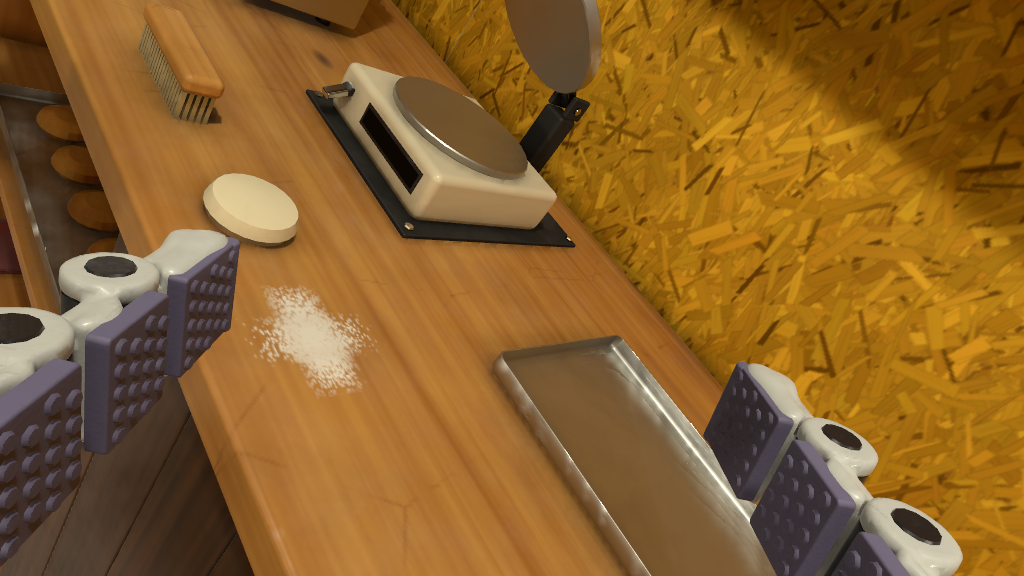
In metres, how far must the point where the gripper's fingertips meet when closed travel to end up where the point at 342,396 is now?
0.345

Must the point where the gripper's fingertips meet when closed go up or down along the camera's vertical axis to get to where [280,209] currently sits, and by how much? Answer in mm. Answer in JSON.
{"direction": "up", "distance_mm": 81}

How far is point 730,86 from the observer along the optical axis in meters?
0.854

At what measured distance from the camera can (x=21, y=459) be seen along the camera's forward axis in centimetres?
8.0

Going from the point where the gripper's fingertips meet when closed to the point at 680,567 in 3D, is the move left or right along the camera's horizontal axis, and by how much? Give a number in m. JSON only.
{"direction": "right", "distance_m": 0.150}

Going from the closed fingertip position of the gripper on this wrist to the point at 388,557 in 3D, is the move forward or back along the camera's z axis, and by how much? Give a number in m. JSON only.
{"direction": "forward", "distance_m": 0.245}

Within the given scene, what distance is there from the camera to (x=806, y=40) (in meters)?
0.791

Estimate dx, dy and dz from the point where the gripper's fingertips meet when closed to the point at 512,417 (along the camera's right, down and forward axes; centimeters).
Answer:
(0.6, 10.1, 41.1)

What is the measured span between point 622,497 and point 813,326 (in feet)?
1.262

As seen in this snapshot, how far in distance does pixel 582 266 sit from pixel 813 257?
0.293 m

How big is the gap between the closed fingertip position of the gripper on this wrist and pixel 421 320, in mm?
444

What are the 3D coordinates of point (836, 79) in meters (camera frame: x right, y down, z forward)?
(0.394, -0.253, 0.770)

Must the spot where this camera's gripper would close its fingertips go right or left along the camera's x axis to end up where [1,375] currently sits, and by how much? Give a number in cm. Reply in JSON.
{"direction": "left", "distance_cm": 6.0}

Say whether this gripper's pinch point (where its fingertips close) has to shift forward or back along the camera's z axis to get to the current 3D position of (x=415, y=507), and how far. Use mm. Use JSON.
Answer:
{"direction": "forward", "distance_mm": 284}

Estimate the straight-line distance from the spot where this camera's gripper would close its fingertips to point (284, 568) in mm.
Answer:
281

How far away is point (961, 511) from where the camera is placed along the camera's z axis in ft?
2.289

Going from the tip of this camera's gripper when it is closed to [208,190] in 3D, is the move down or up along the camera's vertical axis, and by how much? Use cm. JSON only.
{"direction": "up", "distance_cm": 9.3}

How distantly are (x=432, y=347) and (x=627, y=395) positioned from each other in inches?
9.68

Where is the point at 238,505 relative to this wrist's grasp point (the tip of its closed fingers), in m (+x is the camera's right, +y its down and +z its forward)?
(-0.162, 0.120, 0.239)

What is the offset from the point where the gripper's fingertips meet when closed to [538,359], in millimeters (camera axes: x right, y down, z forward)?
(32, 60, 497)
